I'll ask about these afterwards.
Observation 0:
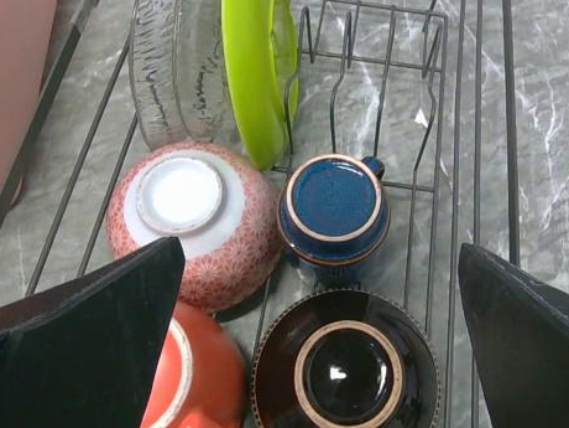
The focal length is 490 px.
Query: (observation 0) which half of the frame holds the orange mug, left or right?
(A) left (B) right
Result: A
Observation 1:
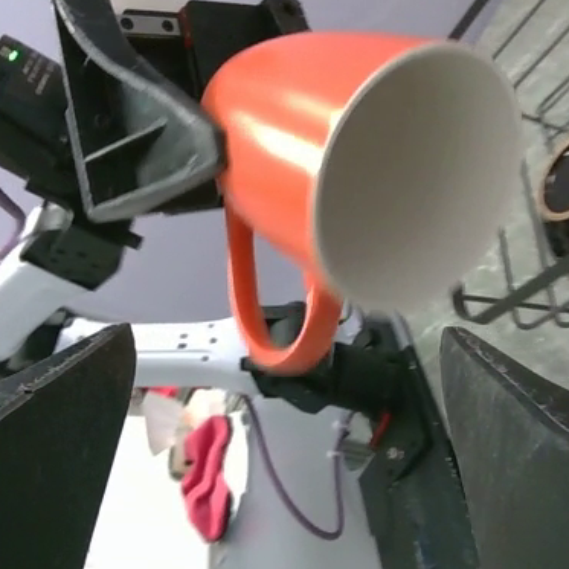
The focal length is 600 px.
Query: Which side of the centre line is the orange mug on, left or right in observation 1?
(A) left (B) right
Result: B
